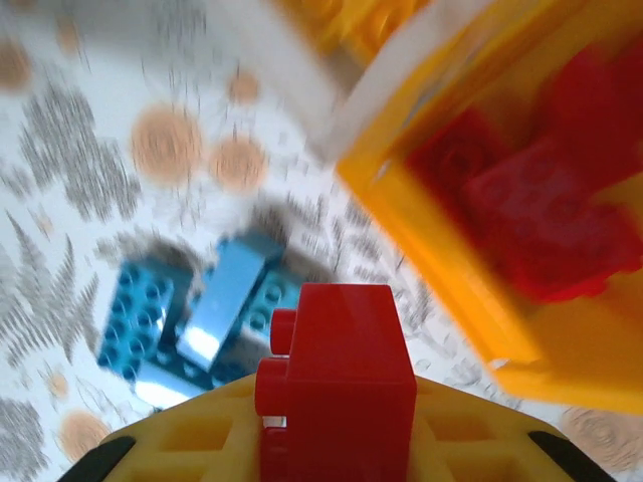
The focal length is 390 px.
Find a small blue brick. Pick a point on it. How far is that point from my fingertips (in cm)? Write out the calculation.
Where the fingertips would meet: pixel (329, 390), depth: about 9.3 cm
Small blue brick: pixel (142, 301), depth: about 19.9 cm
Ahead = object depth - fingertip depth = 19.9 - 9.3 = 10.6 cm
Right of the fingertips: about -9.4 cm
Down from the fingertips: about -0.4 cm
Total distance = sqrt(ahead^2 + right^2 + down^2) = sqrt(10.6^2 + (-9.4)^2 + (-0.4)^2) = 14.2 cm
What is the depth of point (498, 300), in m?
0.141
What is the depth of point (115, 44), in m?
0.204
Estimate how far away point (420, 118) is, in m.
0.115
